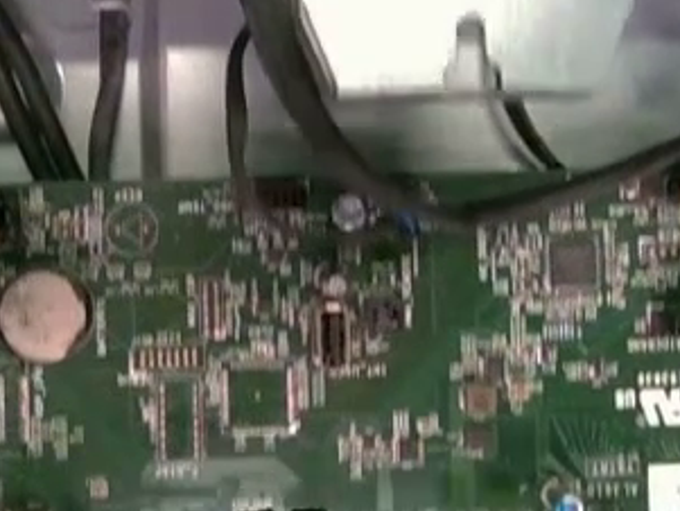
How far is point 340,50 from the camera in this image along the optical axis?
5.01 inches

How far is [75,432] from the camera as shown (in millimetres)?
206

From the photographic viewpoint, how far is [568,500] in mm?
213

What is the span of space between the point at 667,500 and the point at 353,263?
0.301 feet

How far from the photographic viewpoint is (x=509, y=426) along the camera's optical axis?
21.9cm

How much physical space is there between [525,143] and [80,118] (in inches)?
4.30

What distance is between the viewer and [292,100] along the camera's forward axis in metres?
0.140

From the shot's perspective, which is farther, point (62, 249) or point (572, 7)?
point (62, 249)

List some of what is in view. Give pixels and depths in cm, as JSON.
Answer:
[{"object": "green circuit-covered motherboard", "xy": [231, 369], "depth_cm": 21.0}]

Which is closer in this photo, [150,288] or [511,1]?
[511,1]

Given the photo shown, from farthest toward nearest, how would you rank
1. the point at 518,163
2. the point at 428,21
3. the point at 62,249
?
the point at 518,163
the point at 62,249
the point at 428,21

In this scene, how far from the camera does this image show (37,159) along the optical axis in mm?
210

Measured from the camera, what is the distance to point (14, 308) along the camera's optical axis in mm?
197

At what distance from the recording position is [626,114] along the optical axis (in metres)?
0.231

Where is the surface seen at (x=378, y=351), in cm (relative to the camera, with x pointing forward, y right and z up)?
(21.4, 0.8, -2.2)

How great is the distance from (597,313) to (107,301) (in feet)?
0.376

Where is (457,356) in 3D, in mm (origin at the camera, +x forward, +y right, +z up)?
(216, 27, -23)
